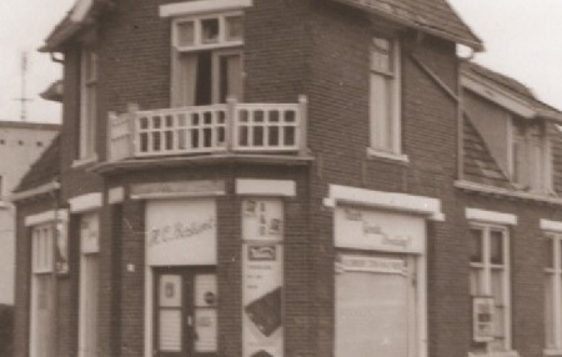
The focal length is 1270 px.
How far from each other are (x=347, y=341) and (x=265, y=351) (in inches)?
67.5

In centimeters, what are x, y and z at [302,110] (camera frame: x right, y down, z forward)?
(33, -104, 1952)

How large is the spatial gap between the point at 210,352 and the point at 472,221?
659 cm

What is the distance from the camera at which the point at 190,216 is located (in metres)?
20.2

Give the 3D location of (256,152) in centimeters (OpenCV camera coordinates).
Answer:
(-38, -40, 1965)

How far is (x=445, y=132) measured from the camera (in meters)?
23.3

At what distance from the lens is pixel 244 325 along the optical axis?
63.9 feet

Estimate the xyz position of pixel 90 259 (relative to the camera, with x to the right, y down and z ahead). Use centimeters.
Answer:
(-347, 147, 2311)

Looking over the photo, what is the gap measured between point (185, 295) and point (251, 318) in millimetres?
1302

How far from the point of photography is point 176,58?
20921 mm

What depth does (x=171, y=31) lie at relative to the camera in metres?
21.0

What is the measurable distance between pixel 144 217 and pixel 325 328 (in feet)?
11.4

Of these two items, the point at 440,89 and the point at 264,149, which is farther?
the point at 440,89

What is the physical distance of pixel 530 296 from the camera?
25784 mm

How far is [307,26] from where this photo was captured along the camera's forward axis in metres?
19.9

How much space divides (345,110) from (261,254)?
2810mm

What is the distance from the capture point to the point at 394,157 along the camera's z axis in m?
21.7

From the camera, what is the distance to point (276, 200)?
19.9 m

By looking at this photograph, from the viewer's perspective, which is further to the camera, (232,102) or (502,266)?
(502,266)

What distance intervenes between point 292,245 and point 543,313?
869cm
